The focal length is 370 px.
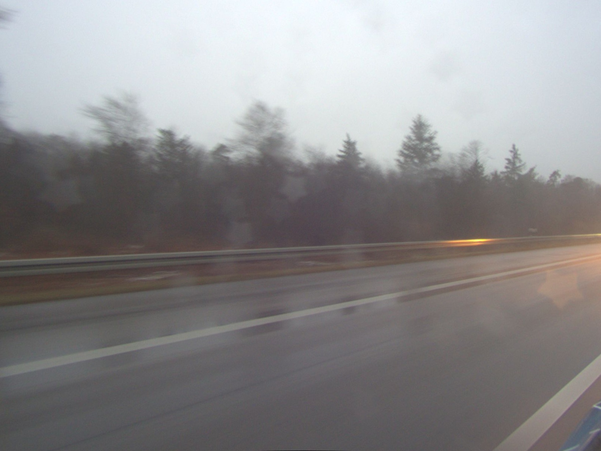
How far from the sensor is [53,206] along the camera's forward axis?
147 feet

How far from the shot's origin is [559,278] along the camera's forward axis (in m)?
10.3

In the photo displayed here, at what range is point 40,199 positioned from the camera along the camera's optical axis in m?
44.3

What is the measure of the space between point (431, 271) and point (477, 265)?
2.99 m

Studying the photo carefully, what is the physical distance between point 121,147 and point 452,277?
50.3 meters

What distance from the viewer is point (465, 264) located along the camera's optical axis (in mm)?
13420

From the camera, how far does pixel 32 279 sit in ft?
24.3

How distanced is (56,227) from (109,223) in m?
9.38

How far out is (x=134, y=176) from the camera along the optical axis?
53.6 m

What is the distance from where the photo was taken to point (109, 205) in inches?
1530

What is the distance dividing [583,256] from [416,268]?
34.3ft

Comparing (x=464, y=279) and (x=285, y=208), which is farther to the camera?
(x=285, y=208)

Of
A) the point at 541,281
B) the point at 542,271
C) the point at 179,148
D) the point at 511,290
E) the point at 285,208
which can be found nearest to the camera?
the point at 511,290

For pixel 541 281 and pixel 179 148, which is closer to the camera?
pixel 541 281

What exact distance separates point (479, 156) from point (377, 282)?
58.8m

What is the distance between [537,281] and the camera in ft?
31.6

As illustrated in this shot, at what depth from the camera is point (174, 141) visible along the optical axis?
74.5 metres

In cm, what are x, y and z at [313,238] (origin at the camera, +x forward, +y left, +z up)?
(3580, -124, -124)

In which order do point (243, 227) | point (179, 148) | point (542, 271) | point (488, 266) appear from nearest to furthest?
point (542, 271) → point (488, 266) → point (243, 227) → point (179, 148)

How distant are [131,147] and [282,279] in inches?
1962

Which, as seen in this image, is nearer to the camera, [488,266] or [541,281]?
[541,281]

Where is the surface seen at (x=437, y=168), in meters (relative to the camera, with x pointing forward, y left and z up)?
(42.87, -15.82, 6.32)

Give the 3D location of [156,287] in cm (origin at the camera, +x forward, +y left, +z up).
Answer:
(855, 326, -135)
